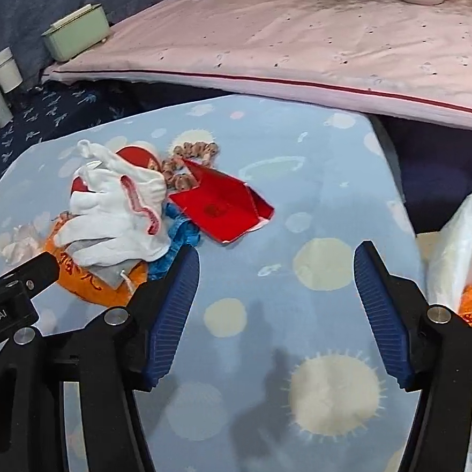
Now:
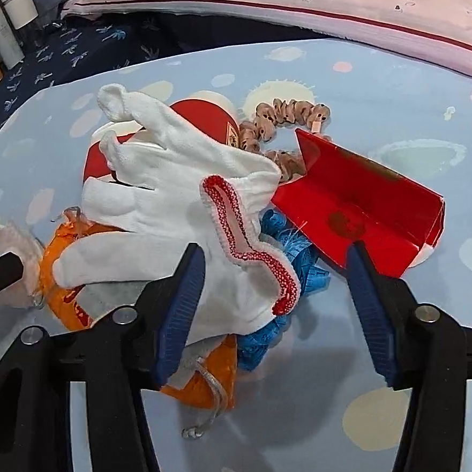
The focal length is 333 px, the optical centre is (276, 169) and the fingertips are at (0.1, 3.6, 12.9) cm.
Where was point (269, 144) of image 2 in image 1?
[179, 171]
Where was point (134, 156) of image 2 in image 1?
[93, 177]
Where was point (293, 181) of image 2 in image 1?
[189, 190]
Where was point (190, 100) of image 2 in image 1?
[128, 147]
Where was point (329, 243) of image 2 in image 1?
[202, 220]
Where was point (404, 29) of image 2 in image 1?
[279, 81]
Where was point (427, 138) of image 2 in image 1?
[281, 156]
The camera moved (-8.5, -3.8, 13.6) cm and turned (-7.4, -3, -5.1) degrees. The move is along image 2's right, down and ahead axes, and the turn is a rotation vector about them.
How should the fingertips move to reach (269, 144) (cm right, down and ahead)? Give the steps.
Match in image 1: (179, 171)
Lens distortion: small
Without the rotation = (179, 171) rotated by (7.4, 3, 5.1) degrees = (199, 120)
Shift in x = 199 - 269 = -70 px
Pixels from centre = 199 - 276 = -77 px
Depth = (focal length * move right - pixels from centre * move ahead) / shift = (333 * (-8.5) - (-77) * 13.6) / (-70) = (-2830.5 - (-1047.2)) / (-70) = -1783.3 / (-70) = 25.5 cm
Right of the camera = (x - centre x) * depth / focal length = (269 - 276) * 25.5 / 333 = -0.5 cm
Down from the camera = (y - centre y) * depth / focal length = (144 - 169) * 25.5 / 333 = -1.9 cm
From the fingertips = (right, down, depth) - fingertips = (-0.5, -1.9, 25.5) - (0.1, 3.6, 12.9) = (-0.6, -5.5, 12.6) cm
Between the fingers? no
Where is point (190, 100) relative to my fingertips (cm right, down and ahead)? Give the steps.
Match in image 1: (128, 147)
Lens distortion: too large to triangulate
Depth ~ 21.1 cm
Right of the camera ~ -5.7 cm
Down from the camera ~ -4.5 cm
From the fingertips = (right, down, depth) - fingertips = (-5.7, -4.5, 21.1) - (0.1, 3.6, 12.9) = (-5.8, -8.1, 8.2) cm
Between the fingers? no
